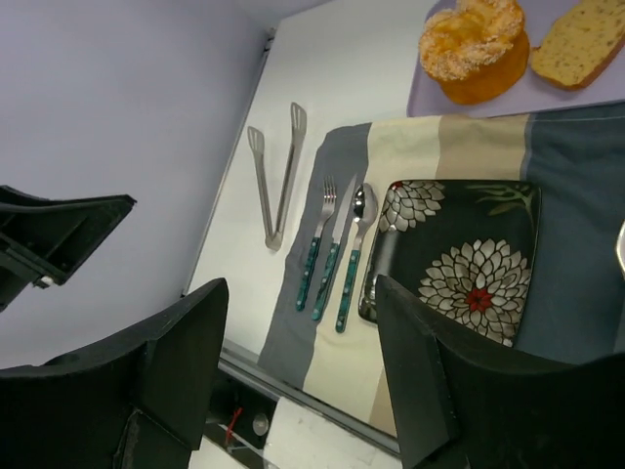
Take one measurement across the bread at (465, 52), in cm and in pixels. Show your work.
Real size ≈ 12.6 cm
Endpoints: (420, 52), (528, 52)
Apparent size = 528 - 420 = 108 px
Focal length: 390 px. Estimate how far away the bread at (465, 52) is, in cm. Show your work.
Distance from the camera = focal length · real size / apparent size = 390 · 12.6 / 108 = 45.5 cm
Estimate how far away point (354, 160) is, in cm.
59.9
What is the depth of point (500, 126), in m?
0.453
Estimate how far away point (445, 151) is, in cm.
50.7
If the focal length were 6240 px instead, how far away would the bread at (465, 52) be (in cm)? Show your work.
Distance from the camera = focal length · real size / apparent size = 6240 · 12.6 / 108 = 728.0 cm
